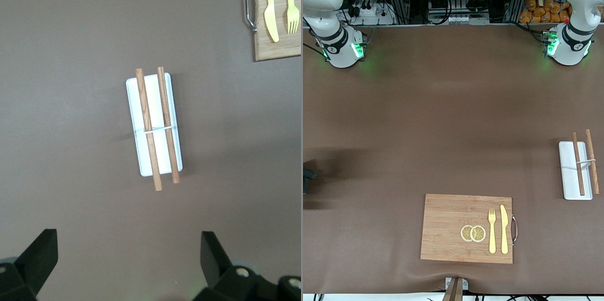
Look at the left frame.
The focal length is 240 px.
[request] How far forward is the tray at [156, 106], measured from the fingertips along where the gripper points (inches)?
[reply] Looks like 16.7 in.
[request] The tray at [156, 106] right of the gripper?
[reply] Yes.
